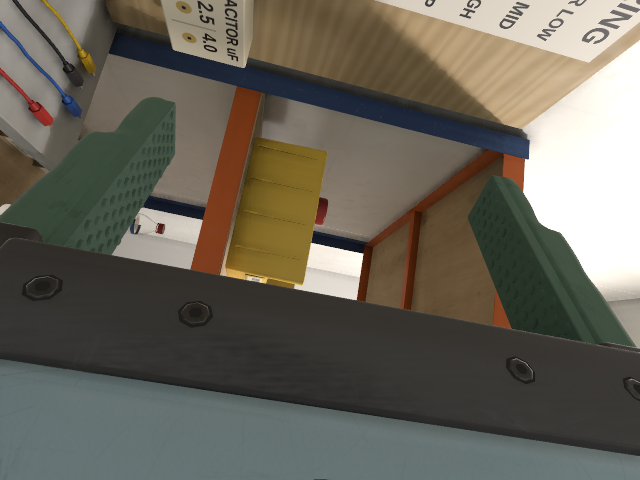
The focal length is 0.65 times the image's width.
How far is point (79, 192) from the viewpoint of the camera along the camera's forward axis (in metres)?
0.092

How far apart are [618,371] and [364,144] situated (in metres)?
0.827

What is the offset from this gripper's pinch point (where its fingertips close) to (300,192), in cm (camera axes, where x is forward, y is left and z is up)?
(54.2, 3.7, 5.1)

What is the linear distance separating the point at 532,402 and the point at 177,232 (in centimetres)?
204.6

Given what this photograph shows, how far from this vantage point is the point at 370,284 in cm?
152.2

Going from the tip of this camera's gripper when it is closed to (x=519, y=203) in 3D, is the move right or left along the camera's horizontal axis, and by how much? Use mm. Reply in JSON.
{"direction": "right", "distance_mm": 60}

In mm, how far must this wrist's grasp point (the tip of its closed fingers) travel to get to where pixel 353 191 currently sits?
980

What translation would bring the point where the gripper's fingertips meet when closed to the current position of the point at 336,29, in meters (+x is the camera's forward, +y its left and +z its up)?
(0.404, -0.017, 0.251)

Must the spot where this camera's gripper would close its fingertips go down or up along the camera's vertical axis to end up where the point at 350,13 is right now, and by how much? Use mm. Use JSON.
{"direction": "up", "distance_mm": 256}

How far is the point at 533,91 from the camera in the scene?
0.605m

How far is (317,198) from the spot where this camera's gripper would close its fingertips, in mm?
546

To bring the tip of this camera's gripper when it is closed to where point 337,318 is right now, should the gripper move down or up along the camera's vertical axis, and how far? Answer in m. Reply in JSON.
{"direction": "down", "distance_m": 0.039}

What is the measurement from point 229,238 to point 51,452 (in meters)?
0.594

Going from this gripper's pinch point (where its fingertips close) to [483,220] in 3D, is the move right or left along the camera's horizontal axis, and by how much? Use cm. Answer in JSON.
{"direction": "right", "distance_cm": 5.3}

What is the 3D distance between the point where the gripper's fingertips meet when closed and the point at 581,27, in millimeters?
496

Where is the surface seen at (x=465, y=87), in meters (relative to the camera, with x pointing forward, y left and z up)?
(0.621, -0.215, 0.226)

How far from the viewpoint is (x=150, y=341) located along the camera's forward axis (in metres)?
0.055

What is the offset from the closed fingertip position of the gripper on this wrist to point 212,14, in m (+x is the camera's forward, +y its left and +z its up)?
(0.342, 0.131, 0.238)

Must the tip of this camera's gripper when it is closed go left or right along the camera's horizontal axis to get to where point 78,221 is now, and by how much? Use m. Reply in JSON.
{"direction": "left", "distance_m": 0.055}

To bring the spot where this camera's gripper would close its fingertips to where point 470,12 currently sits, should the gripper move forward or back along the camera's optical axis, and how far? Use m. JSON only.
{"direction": "forward", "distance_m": 0.339}
